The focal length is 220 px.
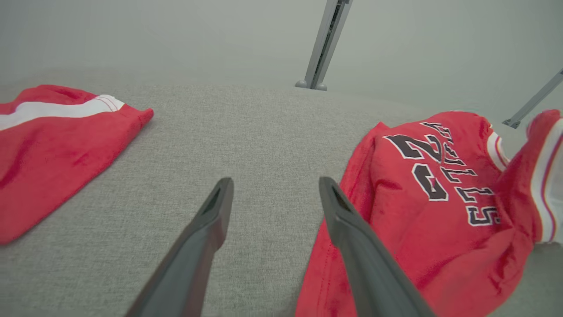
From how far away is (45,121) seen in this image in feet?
0.592

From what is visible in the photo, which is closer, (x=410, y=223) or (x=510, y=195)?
(x=410, y=223)

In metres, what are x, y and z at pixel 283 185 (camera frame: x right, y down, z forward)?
(0.001, 0.017, 0.211)

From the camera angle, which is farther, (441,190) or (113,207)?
(441,190)

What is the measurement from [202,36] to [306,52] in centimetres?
30.7

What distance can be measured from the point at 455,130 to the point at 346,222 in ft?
1.152

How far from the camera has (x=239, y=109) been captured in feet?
0.953

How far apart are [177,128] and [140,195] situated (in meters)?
0.091

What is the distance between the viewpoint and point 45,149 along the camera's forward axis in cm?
17.0

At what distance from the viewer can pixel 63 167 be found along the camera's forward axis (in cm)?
16.8

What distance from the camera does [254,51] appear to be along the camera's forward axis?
0.638m

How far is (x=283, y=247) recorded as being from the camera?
0.170 m

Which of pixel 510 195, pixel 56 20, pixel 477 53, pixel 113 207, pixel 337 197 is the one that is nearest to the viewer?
pixel 337 197

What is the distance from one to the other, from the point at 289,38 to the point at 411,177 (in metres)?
0.581

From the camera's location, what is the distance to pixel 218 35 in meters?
0.595

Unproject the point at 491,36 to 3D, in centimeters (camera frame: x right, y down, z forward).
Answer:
(70.1, -43.9, 67.6)

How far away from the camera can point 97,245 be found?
0.472 feet
